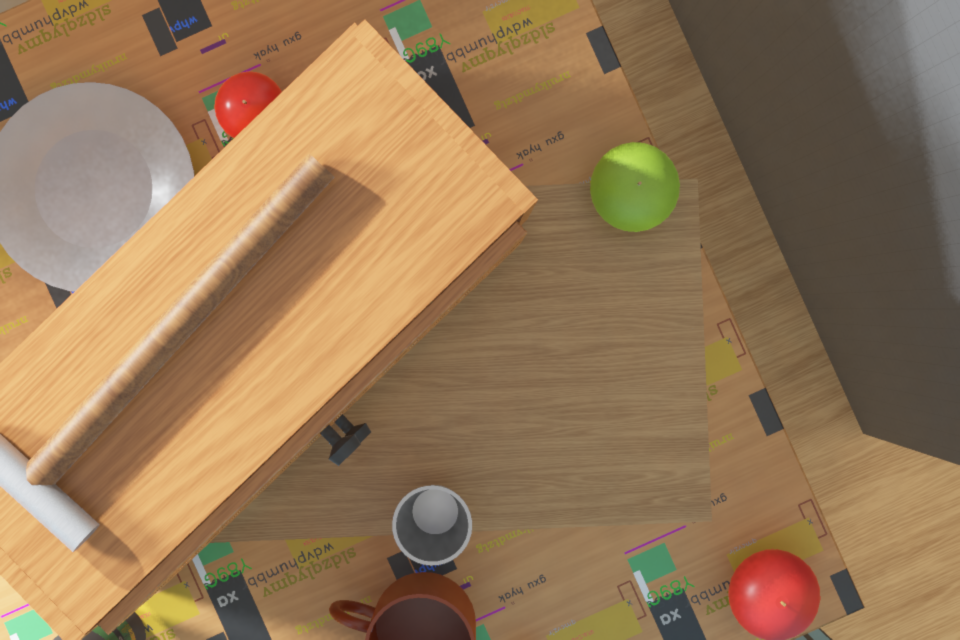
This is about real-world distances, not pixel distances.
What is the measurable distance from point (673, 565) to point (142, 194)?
569mm

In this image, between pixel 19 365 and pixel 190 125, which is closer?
pixel 19 365

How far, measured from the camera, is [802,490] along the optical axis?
140.4cm

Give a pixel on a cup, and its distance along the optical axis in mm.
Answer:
(432, 525), 1398 mm

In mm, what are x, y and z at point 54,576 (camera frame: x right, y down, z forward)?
(-307, 185, 1150)

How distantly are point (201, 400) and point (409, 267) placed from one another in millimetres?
178

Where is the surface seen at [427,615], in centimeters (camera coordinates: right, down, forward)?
(-4.6, 26.0, 140.0)

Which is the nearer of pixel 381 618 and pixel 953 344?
pixel 381 618

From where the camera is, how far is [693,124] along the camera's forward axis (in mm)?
2289

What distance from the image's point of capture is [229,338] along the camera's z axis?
3.770 feet

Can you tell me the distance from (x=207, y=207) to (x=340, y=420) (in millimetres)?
258

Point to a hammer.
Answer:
(148, 360)

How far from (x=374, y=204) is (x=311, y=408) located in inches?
6.06

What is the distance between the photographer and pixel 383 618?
1400 mm

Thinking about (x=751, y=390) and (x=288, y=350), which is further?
(x=751, y=390)

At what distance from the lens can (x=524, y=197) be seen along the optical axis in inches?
45.19

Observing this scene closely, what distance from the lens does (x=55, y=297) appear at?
4.601ft

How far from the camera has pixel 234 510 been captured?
1166mm

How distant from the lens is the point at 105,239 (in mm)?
1397
